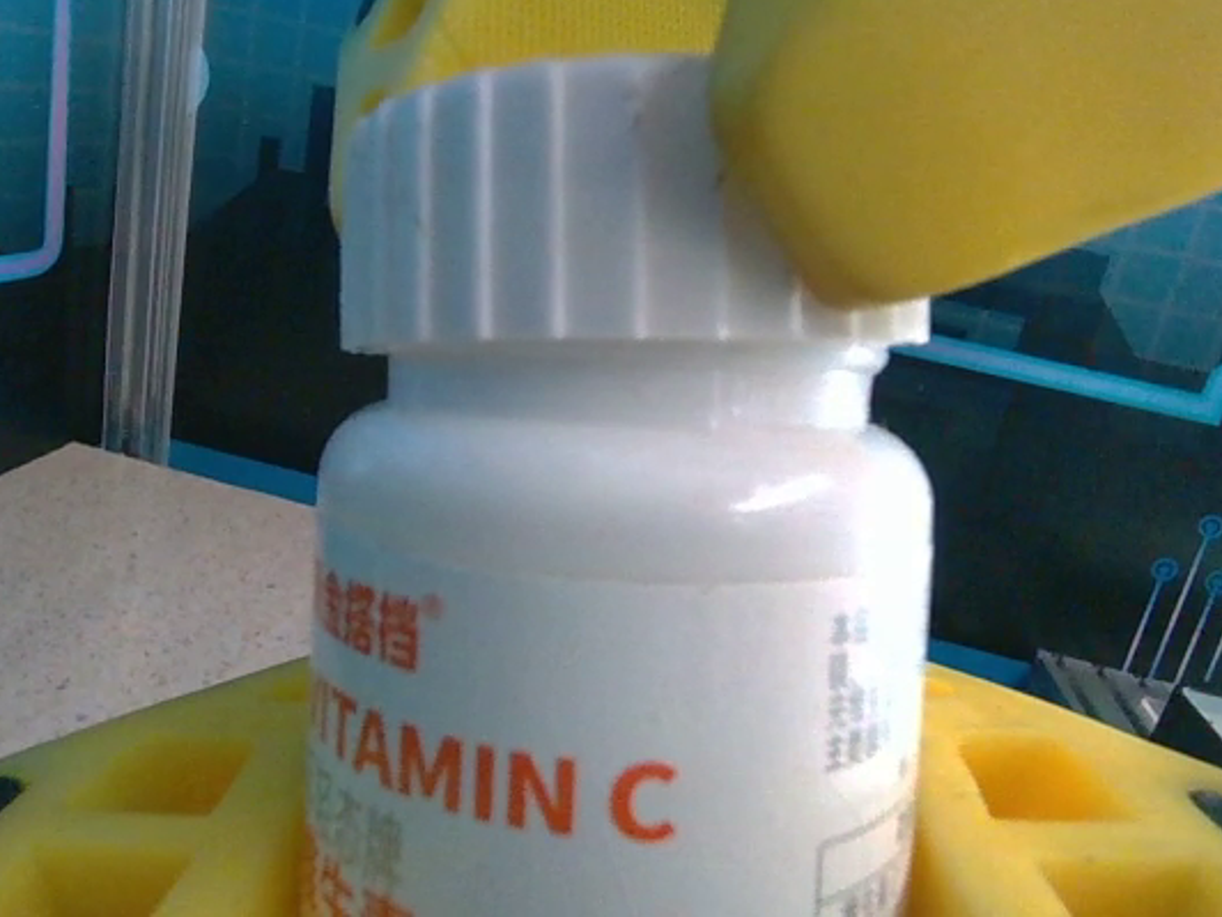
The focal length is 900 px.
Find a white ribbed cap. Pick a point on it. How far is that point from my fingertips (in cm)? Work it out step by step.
Where the fingertips would meet: at (593, 693), depth: about 9.3 cm
White ribbed cap: at (538, 203), depth: about 4.8 cm
Ahead = object depth - fingertip depth = 4.8 - 9.3 = -4.5 cm
Right of the fingertips: about -0.4 cm
Down from the fingertips: about -4.3 cm
Distance = sqrt(ahead^2 + right^2 + down^2) = sqrt((-4.5)^2 + (-0.4)^2 + (-4.3)^2) = 6.2 cm
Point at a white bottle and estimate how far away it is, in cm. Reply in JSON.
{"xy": [630, 538], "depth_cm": 4.7}
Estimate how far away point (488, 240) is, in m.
0.049
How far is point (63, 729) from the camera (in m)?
0.410
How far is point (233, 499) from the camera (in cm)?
65.2
